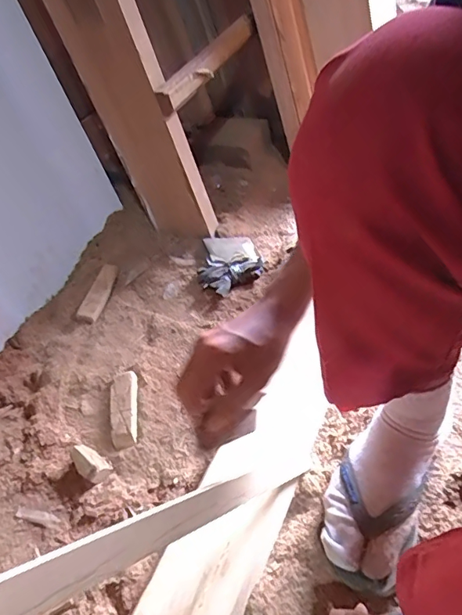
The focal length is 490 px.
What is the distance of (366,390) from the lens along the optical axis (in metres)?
0.411

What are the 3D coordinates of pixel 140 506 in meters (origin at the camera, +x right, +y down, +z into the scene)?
(-0.115, 0.254, 0.620)

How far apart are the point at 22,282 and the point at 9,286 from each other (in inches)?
1.04

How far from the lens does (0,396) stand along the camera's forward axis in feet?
2.516

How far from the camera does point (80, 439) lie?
2.288 ft

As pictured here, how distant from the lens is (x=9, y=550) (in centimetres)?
59.8

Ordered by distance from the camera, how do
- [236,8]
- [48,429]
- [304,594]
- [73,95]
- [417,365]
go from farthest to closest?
[236,8] → [73,95] → [48,429] → [304,594] → [417,365]

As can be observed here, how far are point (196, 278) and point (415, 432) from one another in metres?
0.464

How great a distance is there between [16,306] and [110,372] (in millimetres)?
225

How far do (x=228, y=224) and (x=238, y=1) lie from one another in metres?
0.660

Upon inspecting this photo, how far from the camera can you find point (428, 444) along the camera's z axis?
548 mm

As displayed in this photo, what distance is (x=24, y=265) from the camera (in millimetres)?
851

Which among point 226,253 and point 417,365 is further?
point 226,253

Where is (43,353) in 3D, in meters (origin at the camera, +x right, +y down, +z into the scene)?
(-0.321, 0.078, 0.832)

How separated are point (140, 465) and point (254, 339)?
0.974 ft

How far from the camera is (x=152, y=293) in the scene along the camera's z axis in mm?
873

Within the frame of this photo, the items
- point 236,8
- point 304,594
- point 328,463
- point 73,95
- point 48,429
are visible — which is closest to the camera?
point 304,594

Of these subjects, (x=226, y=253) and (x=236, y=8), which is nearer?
(x=226, y=253)

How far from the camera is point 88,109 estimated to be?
100.8 centimetres

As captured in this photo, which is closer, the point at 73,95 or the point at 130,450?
the point at 130,450

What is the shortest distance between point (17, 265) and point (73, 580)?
0.639 meters

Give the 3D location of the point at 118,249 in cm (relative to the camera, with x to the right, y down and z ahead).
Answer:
(-22.0, -11.4, 95.3)

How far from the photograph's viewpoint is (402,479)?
537 mm
